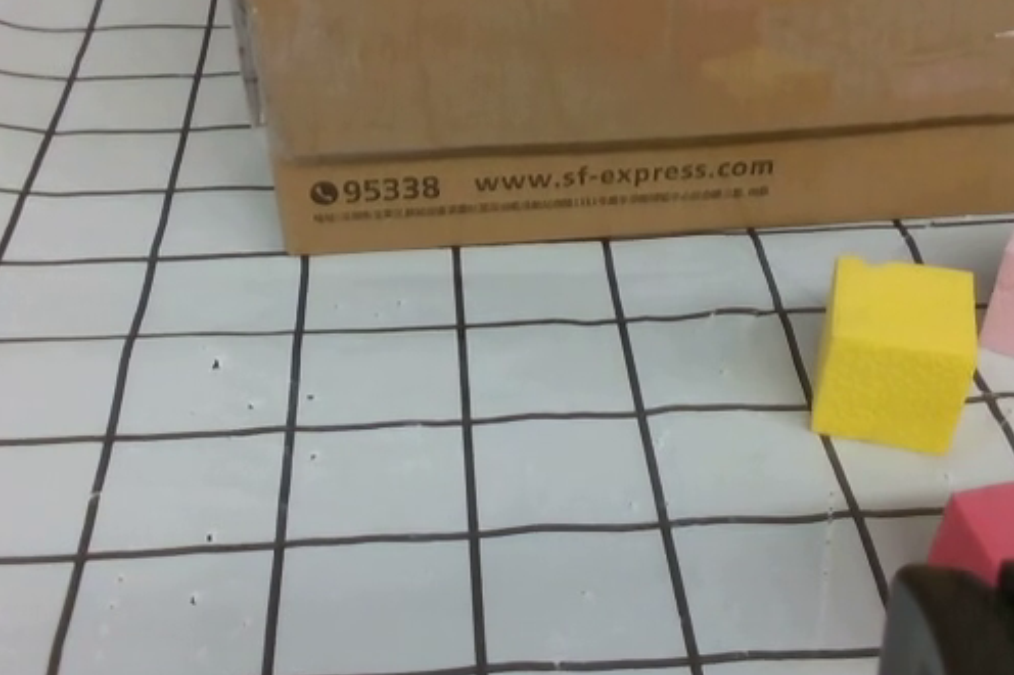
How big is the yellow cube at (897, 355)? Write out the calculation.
Physical span ≈ 5.0 cm
Opposite edges: (882, 442), (914, 265)
Span in pixels = √((914 − 882)² + (442 − 265)²) = 180 px
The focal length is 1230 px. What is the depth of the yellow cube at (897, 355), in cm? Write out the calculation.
Depth = focal length × physical span / span in pixels = 1230 × 5.0 / 180 = 34.2 cm
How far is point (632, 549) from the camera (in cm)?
32.0
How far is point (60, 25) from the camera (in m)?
0.543
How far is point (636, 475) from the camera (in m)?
0.339
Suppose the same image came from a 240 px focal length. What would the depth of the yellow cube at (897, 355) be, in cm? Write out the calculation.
Depth = focal length × physical span / span in pixels = 240 × 5.0 / 180 = 6.7 cm
